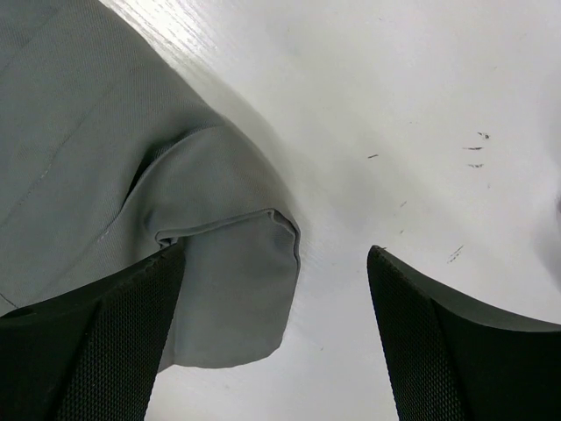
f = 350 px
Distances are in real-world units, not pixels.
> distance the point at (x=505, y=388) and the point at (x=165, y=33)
Roughly 21.9cm.
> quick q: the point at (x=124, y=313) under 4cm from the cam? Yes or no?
No.
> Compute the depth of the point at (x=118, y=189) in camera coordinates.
Roughly 17.7cm.
